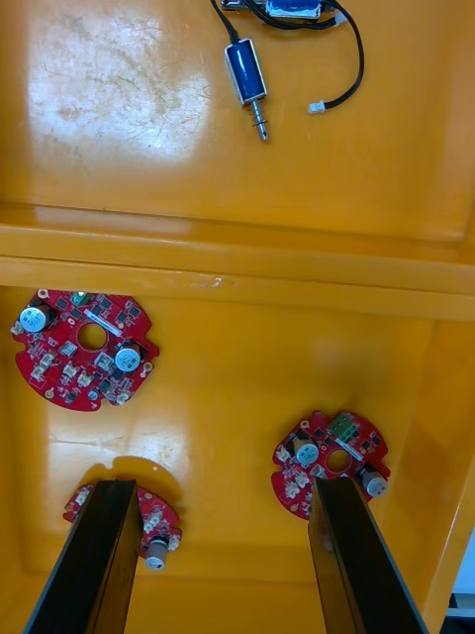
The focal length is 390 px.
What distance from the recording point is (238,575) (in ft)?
1.095

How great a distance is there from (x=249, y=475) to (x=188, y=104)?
266 millimetres

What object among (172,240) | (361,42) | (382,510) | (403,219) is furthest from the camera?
(382,510)

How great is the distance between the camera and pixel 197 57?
22.0 cm

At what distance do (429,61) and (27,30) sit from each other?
0.230m

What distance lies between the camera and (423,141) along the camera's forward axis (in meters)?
0.235

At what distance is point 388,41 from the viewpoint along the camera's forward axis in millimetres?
219

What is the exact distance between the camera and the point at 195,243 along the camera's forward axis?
188 millimetres

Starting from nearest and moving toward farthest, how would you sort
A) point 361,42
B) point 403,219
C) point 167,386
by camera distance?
point 361,42 < point 403,219 < point 167,386

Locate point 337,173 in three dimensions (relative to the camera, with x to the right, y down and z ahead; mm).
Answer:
(68, -83, 240)

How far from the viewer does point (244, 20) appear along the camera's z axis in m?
0.215

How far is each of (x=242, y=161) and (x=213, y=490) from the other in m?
0.245

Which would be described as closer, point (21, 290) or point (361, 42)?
point (361, 42)

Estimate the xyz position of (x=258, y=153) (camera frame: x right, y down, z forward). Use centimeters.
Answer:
(1.9, -9.4, 23.6)

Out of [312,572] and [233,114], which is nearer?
[233,114]

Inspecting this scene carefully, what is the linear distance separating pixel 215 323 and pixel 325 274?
0.319 ft

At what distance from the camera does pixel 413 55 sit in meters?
0.222

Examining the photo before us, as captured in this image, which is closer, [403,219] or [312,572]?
[403,219]

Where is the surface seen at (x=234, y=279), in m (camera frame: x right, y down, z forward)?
(0.003, -0.014, 0.193)

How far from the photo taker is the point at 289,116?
0.756 ft

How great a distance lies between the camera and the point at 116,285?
193mm

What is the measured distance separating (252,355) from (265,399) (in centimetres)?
3.7

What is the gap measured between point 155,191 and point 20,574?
1.103 ft
